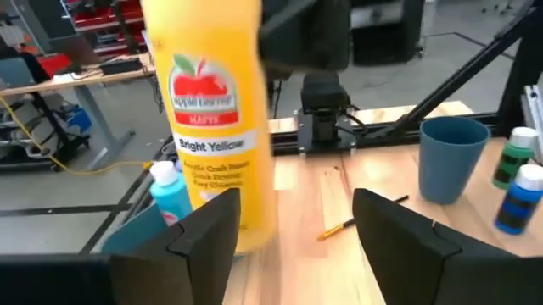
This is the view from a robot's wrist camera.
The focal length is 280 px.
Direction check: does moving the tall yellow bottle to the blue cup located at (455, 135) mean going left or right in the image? right
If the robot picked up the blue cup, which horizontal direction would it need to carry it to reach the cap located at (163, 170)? left
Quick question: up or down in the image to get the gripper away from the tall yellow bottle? down
